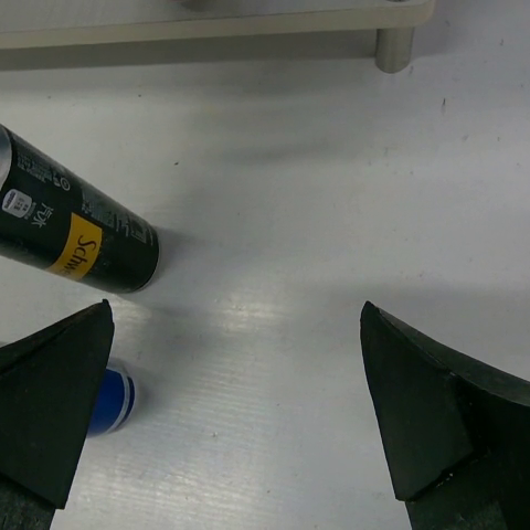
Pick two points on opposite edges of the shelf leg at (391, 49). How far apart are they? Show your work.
True span ≈ 2.3 cm
Edge pixels: (377, 49), (411, 50)
Apparent span = √((411 - 377)² + (50 - 49)²) = 34 px
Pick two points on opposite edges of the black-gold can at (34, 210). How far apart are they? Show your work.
True span ≈ 5.1 cm
Edge pixels: (16, 260), (53, 160)
Apparent span = √((53 - 16)² + (260 - 160)²) = 107 px
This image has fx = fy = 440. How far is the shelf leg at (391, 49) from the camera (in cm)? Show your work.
Distance from the camera = focal length · true span / apparent span = 440 · 2.3 / 34 = 29.8 cm
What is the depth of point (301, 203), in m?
0.297
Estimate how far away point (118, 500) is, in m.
0.270
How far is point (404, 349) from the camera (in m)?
0.105
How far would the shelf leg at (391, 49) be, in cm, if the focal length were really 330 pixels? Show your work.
Distance from the camera = focal length · true span / apparent span = 330 · 2.3 / 34 = 22.3 cm
